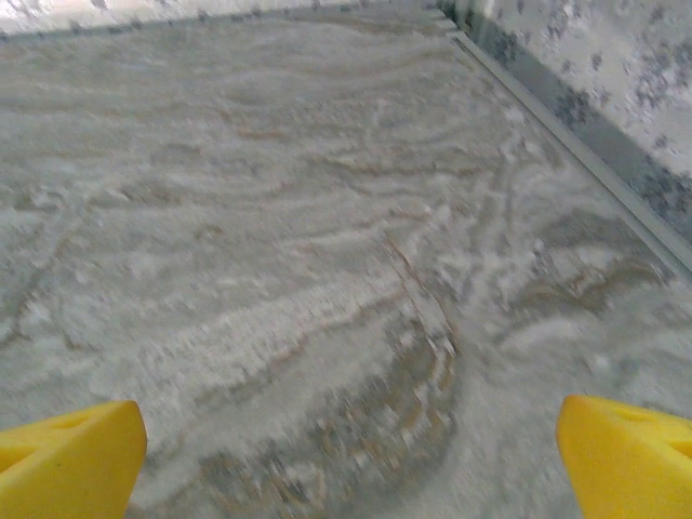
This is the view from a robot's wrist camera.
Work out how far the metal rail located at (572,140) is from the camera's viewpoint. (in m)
0.297
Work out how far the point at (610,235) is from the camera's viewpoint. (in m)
0.237
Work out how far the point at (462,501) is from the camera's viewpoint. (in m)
0.153
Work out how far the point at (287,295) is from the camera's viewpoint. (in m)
0.206
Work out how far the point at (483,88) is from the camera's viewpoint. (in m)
0.334
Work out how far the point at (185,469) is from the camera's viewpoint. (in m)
0.156
